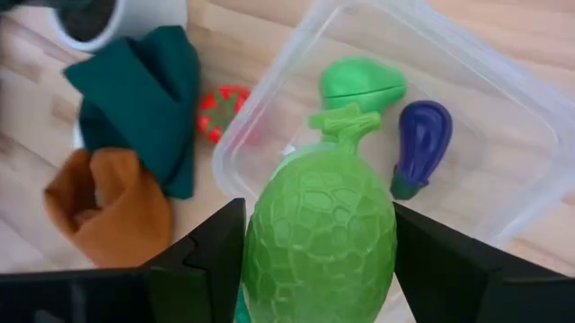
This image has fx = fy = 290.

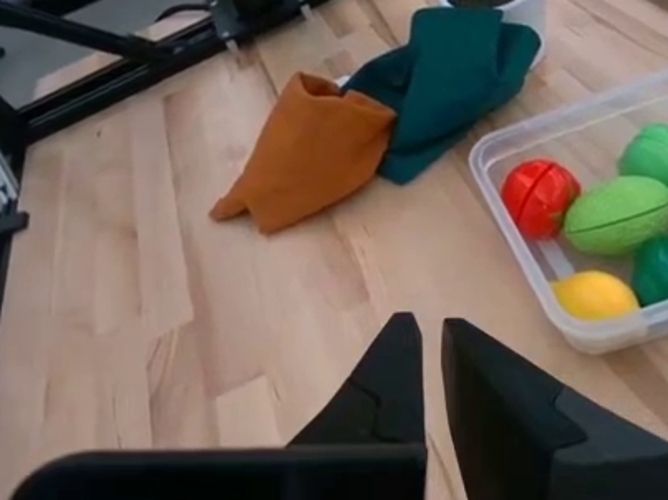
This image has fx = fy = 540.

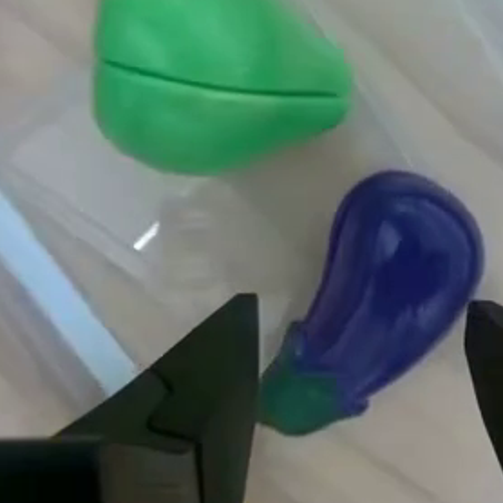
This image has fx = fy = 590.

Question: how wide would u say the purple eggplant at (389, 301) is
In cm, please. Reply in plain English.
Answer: In reality, the purple eggplant at (389, 301) is 3.1 cm wide.

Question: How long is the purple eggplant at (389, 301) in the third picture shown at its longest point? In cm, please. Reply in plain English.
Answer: Taking its longest dimension, the purple eggplant at (389, 301) in the third picture shown measures about 6.7 cm.

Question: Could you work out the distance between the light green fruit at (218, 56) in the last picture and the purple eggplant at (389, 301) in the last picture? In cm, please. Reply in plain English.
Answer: The distance of the light green fruit at (218, 56) in the last picture from the purple eggplant at (389, 301) in the last picture is about 6.5 cm.

